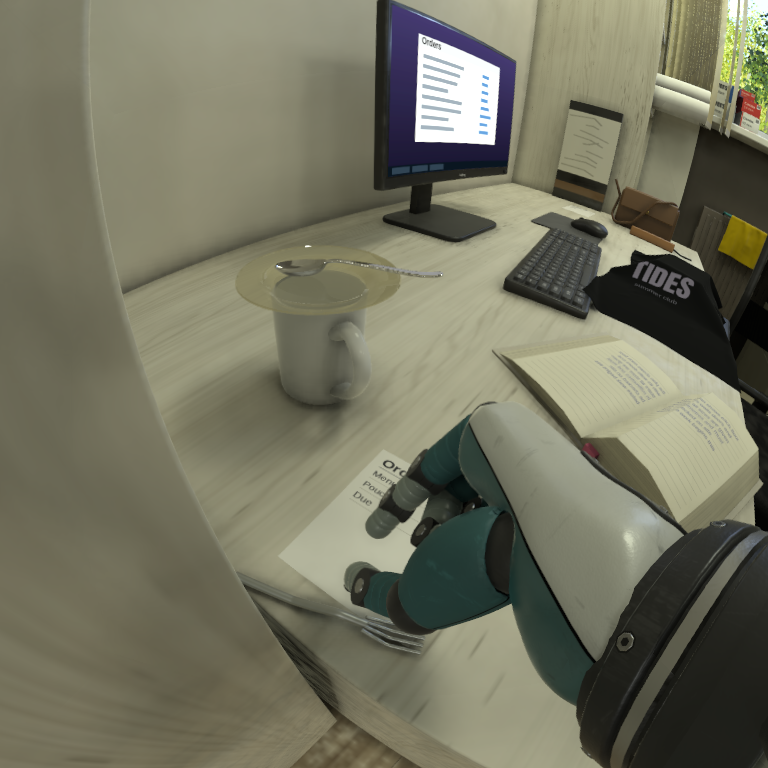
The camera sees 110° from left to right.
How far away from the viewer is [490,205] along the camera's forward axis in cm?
103.9

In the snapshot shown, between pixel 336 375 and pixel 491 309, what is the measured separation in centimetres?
28.0

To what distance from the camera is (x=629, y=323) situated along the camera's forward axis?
53.6 centimetres

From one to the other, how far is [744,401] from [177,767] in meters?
1.33

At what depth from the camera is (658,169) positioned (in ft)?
4.43

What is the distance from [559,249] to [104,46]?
2.795 feet

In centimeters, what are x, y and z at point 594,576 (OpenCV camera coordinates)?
(4.0, 3.6, 6.2)

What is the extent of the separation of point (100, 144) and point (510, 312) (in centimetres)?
60.6

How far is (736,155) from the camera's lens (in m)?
1.14

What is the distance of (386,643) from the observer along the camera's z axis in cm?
19.3

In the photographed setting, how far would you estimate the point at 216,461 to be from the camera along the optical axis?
0.946ft

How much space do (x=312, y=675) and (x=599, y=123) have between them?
1.74m

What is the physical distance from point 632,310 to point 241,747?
743 mm

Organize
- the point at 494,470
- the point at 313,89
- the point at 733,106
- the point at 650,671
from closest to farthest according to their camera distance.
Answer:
the point at 650,671 < the point at 494,470 < the point at 313,89 < the point at 733,106

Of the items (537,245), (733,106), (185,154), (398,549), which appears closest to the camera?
(398,549)

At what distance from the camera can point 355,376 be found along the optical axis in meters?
0.29

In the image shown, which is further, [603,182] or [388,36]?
[603,182]

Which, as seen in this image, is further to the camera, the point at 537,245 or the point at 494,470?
the point at 537,245

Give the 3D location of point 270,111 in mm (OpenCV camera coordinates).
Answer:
(-193, -462, 548)

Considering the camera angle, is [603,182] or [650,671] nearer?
[650,671]

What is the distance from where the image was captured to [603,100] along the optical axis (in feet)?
3.53

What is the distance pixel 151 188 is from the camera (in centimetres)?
46.2

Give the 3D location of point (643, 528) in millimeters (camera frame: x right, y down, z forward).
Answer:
(52, 29, 65)
